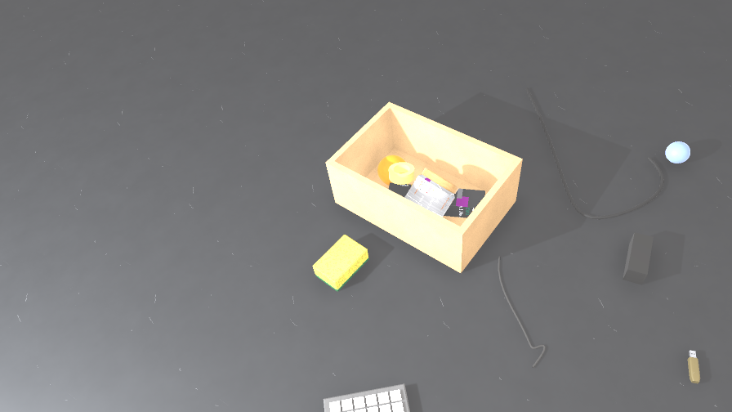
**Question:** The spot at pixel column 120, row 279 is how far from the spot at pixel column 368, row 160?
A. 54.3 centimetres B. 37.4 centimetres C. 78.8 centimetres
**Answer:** A

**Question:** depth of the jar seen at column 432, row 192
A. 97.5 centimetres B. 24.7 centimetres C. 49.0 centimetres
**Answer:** A

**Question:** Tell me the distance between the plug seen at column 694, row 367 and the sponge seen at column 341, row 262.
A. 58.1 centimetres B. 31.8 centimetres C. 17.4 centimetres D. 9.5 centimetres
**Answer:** A

